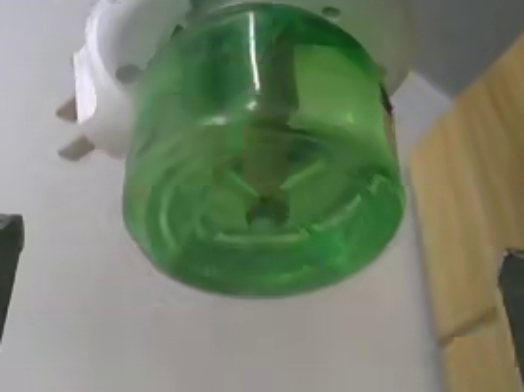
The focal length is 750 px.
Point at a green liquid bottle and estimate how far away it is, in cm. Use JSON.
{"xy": [263, 188], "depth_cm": 11.5}
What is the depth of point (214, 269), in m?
0.127
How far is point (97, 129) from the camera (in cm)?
14.6
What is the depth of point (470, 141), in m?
0.590
